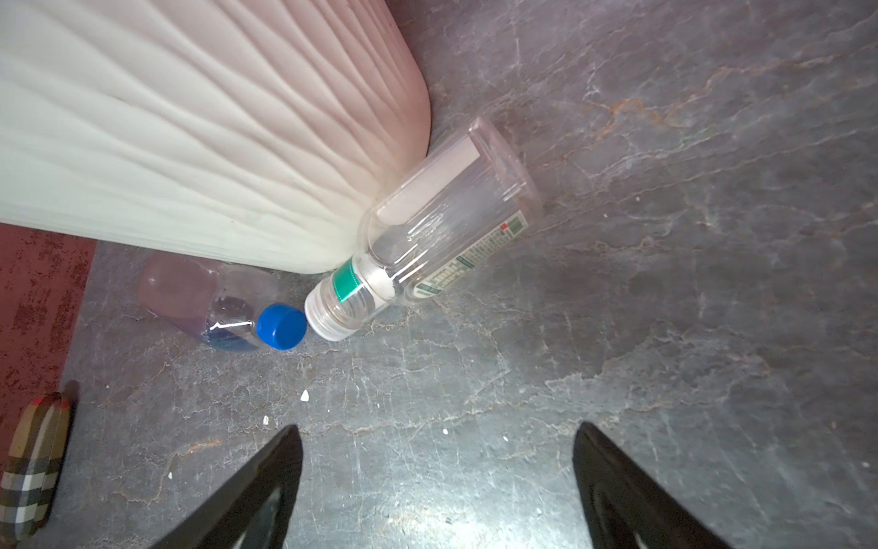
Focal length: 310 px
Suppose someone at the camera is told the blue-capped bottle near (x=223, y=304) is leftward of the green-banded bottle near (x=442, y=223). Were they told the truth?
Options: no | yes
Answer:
yes
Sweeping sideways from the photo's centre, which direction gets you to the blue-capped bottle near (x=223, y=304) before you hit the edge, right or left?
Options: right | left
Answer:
left
